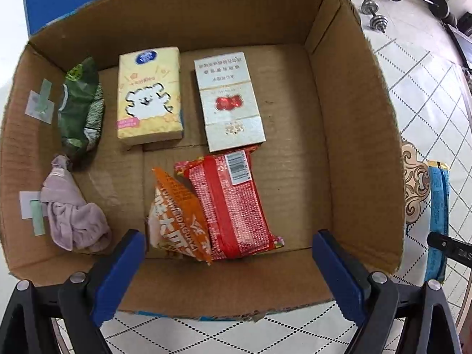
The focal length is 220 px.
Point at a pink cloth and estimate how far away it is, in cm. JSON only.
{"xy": [73, 211], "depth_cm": 18.1}
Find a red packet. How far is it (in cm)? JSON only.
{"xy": [232, 203], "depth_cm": 18.7}
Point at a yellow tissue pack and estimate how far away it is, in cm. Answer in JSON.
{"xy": [149, 95], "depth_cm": 18.8}
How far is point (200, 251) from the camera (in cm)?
15.2
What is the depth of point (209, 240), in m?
0.175
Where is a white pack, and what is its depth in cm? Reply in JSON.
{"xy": [228, 102], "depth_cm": 21.4}
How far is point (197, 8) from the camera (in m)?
0.173
